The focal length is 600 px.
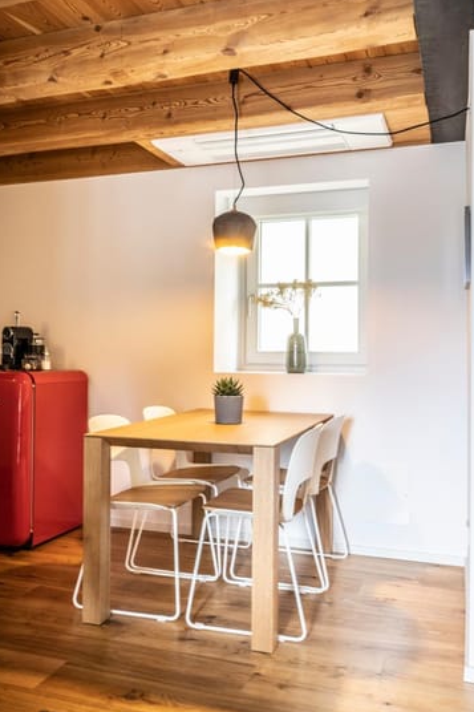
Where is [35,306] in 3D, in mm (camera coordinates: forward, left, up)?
(4153, 1393, 346)

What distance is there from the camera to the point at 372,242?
3423 millimetres

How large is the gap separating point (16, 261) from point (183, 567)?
2404 millimetres

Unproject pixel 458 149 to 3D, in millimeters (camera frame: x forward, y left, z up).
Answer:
(3238, -1217, 1134)

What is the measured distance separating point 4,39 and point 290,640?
2.99 metres

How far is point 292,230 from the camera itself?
3.79 metres

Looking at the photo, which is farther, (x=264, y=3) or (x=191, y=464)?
(x=191, y=464)

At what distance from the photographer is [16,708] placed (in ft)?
6.32

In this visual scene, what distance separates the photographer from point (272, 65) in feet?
9.74

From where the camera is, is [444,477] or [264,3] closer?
[264,3]

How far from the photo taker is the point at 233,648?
232 cm

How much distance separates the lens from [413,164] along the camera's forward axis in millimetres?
3327

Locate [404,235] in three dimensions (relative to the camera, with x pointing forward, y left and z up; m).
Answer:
(3.35, -0.95, 0.68)

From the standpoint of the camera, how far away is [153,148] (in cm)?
355

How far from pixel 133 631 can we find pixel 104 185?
2.74m

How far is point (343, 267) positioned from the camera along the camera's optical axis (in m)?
3.67

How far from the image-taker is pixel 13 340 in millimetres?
3872

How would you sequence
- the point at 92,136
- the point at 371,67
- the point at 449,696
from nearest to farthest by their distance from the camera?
the point at 449,696
the point at 371,67
the point at 92,136

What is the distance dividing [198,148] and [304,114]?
0.75m

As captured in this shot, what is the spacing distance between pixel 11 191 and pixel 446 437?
3293 mm

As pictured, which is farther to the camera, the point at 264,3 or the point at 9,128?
the point at 9,128

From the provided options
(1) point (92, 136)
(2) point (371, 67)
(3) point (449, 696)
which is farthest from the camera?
(1) point (92, 136)

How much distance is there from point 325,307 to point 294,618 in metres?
1.85
